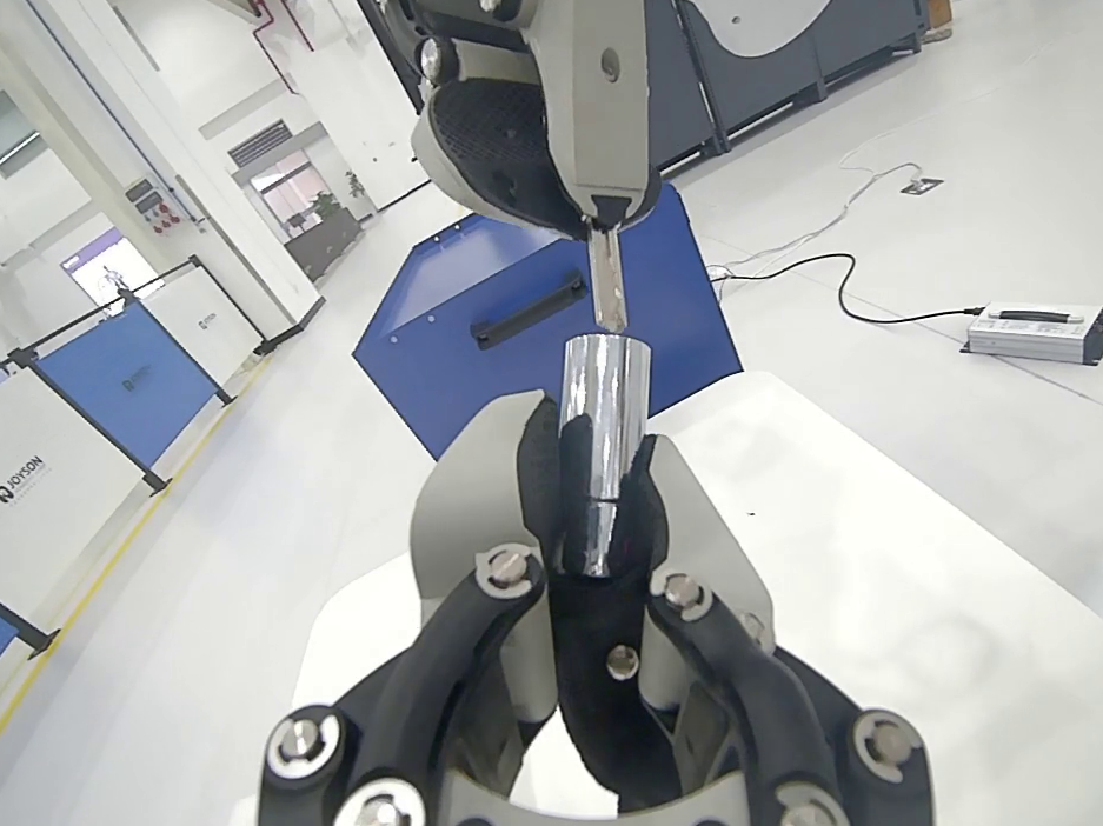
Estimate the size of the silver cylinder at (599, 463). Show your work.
Actual span ≈ 4.9 cm
Edges: (593, 575), (608, 335)
Span in pixels = √((608 − 593)² + (575 − 335)²) = 240 px
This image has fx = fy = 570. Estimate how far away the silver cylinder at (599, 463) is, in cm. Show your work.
Depth = focal length × actual span ÷ span in pixels = 570 × 4.9 ÷ 240 = 11.6 cm
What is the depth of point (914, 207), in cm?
213.2
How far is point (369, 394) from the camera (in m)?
3.27
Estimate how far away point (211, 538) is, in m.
2.68
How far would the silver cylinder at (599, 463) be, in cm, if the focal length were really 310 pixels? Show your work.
Depth = focal length × actual span ÷ span in pixels = 310 × 4.9 ÷ 240 = 6.3 cm
